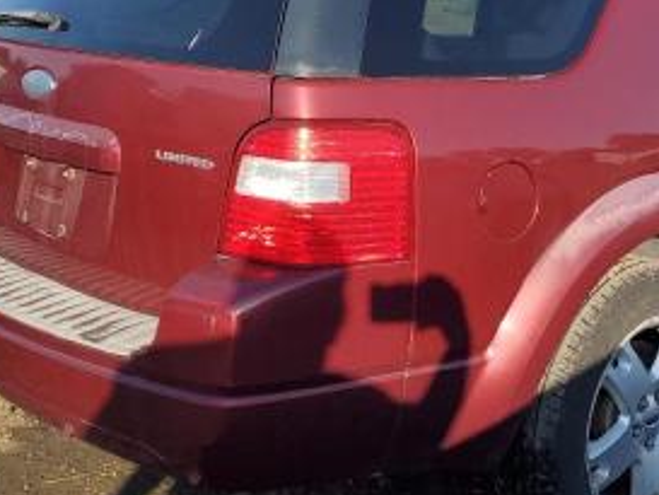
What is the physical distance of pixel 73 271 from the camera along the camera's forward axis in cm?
285

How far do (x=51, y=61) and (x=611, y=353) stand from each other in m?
1.50

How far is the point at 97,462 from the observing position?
146 inches

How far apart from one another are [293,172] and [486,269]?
50 cm

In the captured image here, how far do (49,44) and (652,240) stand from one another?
5.12ft

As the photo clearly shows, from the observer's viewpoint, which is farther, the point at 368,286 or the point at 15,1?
the point at 15,1

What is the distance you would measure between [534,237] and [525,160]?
0.61ft

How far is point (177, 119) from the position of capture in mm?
2505

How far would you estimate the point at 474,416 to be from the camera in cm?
262

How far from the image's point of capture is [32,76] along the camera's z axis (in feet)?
9.47

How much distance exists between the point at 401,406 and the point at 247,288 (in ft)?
1.46

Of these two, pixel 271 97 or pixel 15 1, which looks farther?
pixel 15 1

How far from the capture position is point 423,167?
2395 mm

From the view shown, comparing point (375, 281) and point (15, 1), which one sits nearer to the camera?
point (375, 281)

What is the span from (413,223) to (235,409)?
0.51 metres

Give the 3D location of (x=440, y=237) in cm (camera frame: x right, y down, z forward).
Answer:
(23, -2, 244)

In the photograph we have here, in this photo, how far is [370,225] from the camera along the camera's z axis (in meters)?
2.37

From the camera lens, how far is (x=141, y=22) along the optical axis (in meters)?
2.73

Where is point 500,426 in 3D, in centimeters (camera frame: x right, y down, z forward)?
(39, 41, 267)

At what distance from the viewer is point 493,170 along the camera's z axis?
2495mm

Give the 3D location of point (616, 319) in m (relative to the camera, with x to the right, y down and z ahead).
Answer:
(0.69, 0.18, 2.76)
